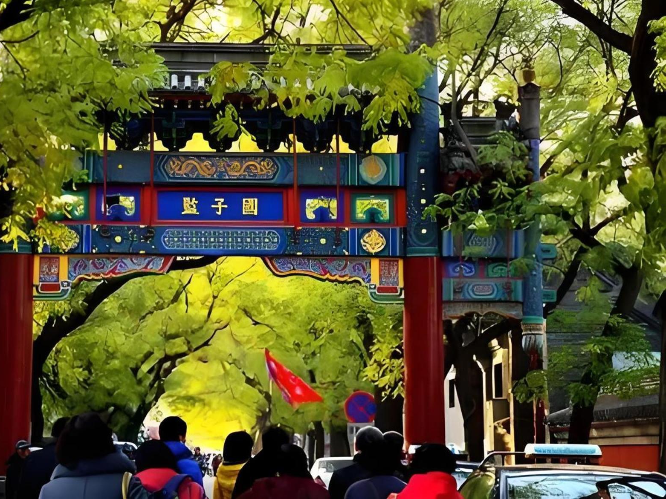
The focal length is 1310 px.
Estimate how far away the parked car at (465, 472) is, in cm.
1490.6
